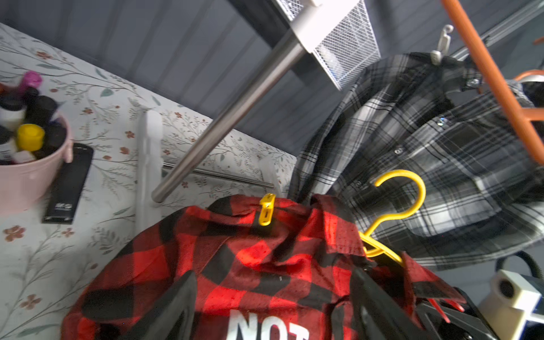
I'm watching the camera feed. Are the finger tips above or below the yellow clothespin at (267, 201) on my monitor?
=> below
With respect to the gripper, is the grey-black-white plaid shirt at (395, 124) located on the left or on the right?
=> right
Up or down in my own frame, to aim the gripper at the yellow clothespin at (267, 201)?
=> down
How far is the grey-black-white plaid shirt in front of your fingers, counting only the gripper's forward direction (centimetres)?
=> 32.8 centimeters
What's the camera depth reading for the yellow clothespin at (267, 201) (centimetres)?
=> 22.6 centimeters
